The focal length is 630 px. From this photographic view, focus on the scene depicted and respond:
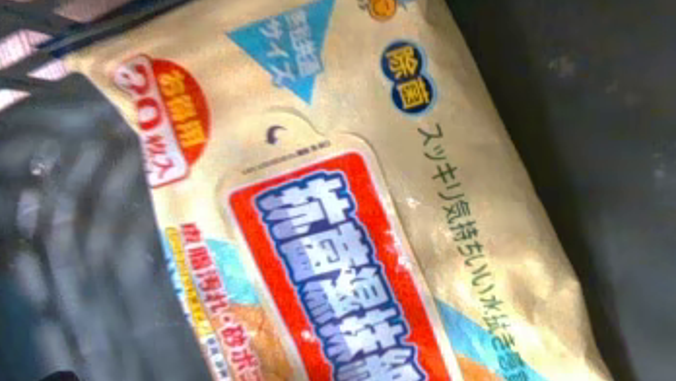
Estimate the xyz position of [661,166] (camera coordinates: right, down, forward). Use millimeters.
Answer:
(100, -7, 185)

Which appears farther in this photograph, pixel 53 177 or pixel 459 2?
pixel 53 177

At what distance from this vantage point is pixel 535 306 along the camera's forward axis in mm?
185

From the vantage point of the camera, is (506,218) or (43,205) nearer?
(506,218)

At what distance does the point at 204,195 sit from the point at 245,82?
37 mm

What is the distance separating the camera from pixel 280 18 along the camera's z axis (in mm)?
183

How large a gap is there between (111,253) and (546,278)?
0.545 ft

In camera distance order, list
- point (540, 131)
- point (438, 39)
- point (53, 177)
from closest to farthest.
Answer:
point (438, 39)
point (540, 131)
point (53, 177)

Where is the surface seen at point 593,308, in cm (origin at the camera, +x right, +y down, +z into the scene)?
(8.2, 3.8, 19.6)

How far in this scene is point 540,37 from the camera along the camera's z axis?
7.58 inches

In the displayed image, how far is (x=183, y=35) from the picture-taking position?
190 mm

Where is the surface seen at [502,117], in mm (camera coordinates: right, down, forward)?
(53, -23, 199)

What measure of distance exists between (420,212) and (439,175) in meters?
0.012

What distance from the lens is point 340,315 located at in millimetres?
194

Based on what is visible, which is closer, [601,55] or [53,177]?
[601,55]

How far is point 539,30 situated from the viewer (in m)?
0.193

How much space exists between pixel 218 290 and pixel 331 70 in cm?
7.6

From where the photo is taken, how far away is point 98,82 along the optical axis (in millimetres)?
201

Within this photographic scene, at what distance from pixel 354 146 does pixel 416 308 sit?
0.170ft

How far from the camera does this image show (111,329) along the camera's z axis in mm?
260

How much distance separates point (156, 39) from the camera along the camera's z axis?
0.633ft

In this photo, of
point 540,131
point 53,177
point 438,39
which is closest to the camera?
point 438,39

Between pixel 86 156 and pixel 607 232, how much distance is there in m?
0.194
